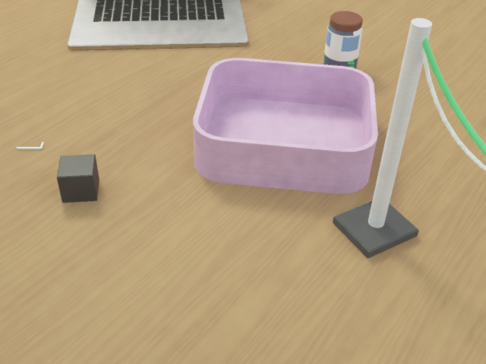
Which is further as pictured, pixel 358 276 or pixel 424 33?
pixel 358 276

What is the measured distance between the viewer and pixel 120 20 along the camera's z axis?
1.24 m

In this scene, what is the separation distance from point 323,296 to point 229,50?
0.61 meters

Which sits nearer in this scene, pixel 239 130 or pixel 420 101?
pixel 239 130

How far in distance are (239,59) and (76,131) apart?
0.935 ft

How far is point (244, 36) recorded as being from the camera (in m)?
1.21

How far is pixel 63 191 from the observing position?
0.83 meters

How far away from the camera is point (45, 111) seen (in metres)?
1.01

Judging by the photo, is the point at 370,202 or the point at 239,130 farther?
the point at 239,130

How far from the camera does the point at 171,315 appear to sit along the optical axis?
2.323 ft

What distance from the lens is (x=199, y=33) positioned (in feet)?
3.97

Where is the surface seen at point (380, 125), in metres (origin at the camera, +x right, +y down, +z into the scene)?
(0.224, -0.092, 1.008)

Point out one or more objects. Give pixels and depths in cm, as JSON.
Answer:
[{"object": "laptop", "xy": [157, 24], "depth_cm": 123.5}, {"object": "jar", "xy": [343, 39], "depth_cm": 106.8}]

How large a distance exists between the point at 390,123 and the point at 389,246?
172mm

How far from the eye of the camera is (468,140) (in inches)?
38.67

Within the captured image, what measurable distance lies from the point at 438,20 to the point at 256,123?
1.829ft

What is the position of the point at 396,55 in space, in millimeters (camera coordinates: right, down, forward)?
(294, -242, 1187)

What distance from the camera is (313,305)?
0.72m
